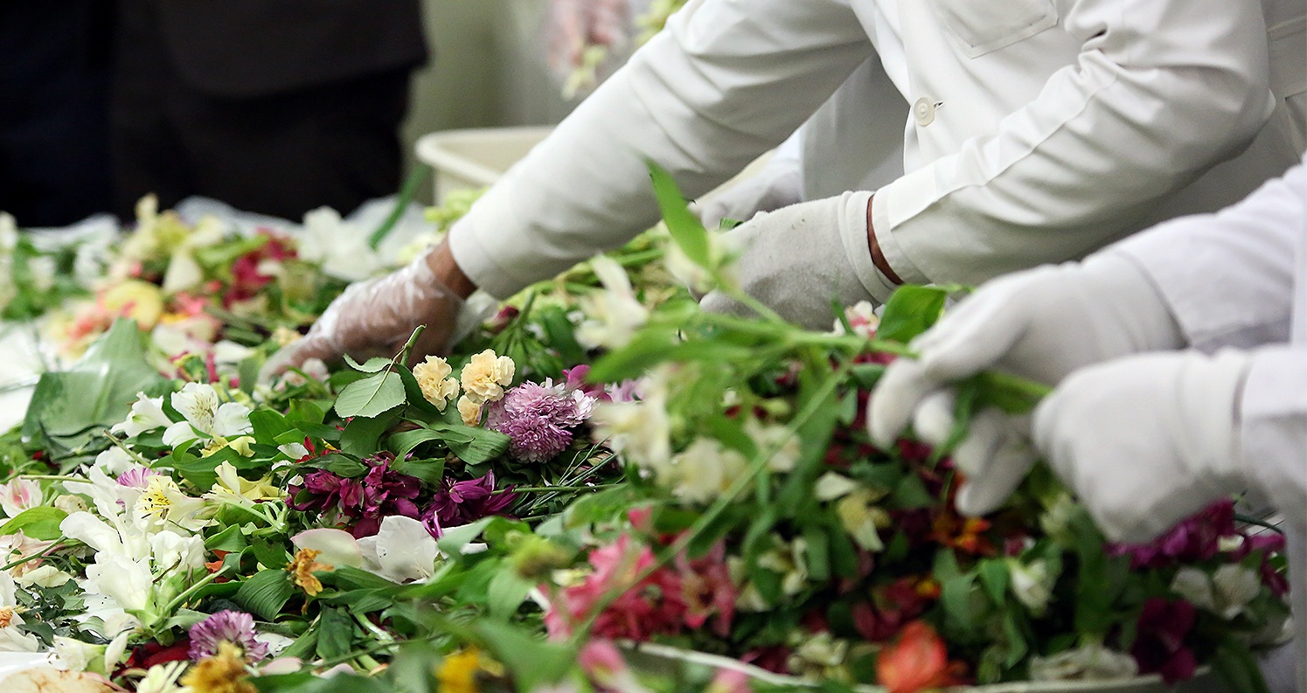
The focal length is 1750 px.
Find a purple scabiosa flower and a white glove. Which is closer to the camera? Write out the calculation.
Purple scabiosa flower: pixel (538, 419), depth: about 114.5 cm
White glove: pixel (1022, 347), depth: about 91.5 cm
Depths: 91.5 < 114.5
Closer to the camera: white glove
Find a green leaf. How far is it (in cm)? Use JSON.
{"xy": [92, 390], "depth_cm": 140.1}
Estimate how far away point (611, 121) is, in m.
1.366
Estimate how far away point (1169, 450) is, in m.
0.884
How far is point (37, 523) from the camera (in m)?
1.194
